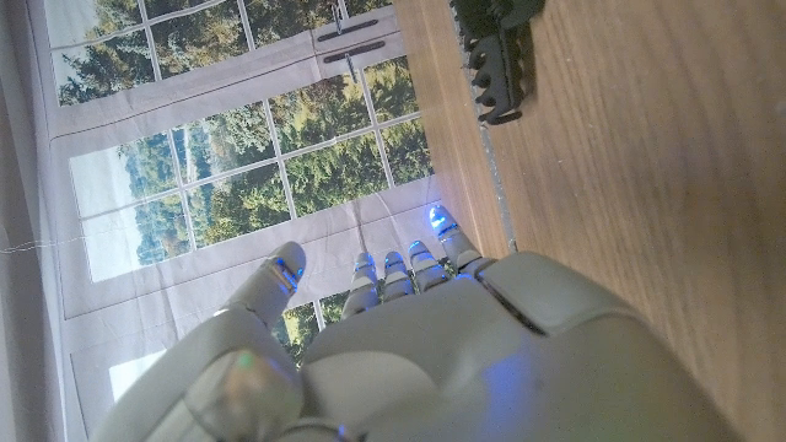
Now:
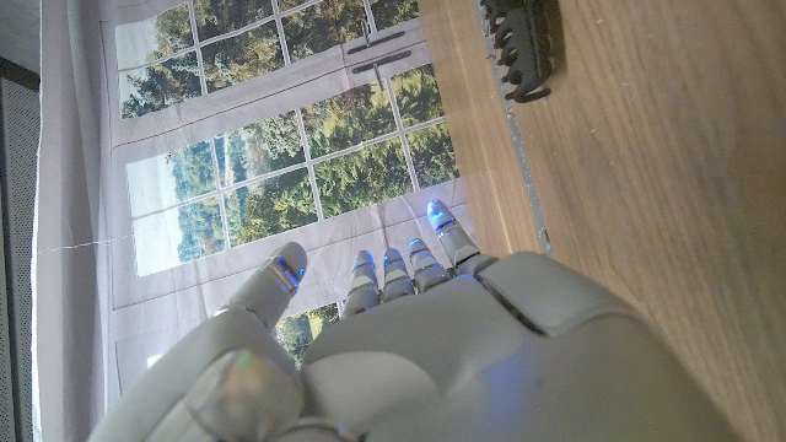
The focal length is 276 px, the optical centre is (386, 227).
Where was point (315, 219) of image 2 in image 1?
[287, 217]
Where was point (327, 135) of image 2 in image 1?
[298, 129]
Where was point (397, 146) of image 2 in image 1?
[371, 142]
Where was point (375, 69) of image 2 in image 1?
[347, 59]
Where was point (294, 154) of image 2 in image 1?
[262, 148]
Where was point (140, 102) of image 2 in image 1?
[81, 87]
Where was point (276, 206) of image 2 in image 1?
[246, 204]
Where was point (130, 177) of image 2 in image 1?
[76, 172]
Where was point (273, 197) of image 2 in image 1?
[241, 194]
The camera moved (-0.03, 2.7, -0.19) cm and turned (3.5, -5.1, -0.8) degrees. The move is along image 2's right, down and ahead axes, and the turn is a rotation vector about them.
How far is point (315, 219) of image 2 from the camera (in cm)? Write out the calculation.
In image 1: (287, 217)
Lens distortion: small
Corrected for the turn = (287, 217) rotated by (-3.5, 5.1, 0.8) degrees = (314, 233)
Shift in y = 233 − 219 = 14 px
Pixels from centre = 233 − 227 = 6 px
Depth = (focal length × move down − pixels from centre × move ahead) ÷ shift = (276 × 2.7 − 6 × (-0.19)) ÷ 14 = (745.2 − (-1.14)) ÷ 14 = 746.34 ÷ 14 = 53.3 cm
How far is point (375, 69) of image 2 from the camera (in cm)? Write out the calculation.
In image 1: (347, 59)
Lens distortion: small, but non-square pixels can throw off triangulation
Depth by eye ≈ 56.0 cm
